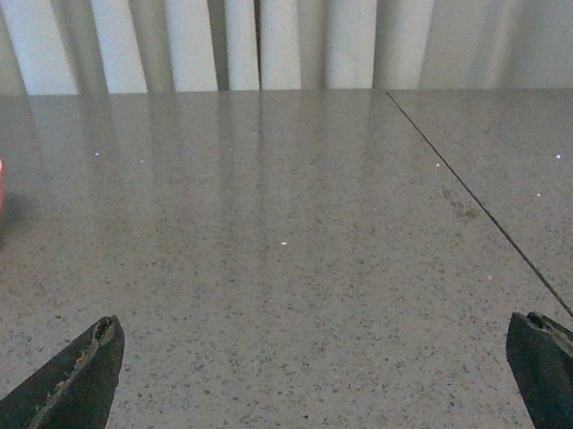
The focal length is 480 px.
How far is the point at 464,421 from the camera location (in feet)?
0.741

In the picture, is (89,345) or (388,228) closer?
(89,345)

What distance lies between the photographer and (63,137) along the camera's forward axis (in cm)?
55.3

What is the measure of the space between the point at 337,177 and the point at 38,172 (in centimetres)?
29.8

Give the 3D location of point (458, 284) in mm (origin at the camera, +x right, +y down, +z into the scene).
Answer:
(113, 47, 318)

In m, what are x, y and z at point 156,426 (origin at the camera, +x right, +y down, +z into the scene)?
(-0.062, 0.100, 0.219)

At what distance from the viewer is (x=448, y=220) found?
0.391 meters

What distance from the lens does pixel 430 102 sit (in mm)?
670

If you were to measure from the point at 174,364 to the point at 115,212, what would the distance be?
18.5 cm

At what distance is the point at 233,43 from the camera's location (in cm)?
69.8

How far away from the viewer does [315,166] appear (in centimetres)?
48.1

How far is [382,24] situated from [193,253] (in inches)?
21.17

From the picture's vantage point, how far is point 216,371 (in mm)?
249

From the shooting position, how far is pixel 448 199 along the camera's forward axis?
425 millimetres

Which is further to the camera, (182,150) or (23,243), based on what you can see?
(182,150)

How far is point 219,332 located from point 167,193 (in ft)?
0.624

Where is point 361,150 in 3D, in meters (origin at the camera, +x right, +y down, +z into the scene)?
(0.081, -0.070, 0.520)

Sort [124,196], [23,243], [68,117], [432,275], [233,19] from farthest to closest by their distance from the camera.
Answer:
[233,19] → [68,117] → [124,196] → [23,243] → [432,275]

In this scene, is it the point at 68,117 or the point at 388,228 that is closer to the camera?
the point at 388,228

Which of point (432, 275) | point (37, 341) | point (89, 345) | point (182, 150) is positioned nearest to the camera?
point (89, 345)

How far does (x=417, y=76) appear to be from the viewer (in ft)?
2.477

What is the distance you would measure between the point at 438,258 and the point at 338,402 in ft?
0.494

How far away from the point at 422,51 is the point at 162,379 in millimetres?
655
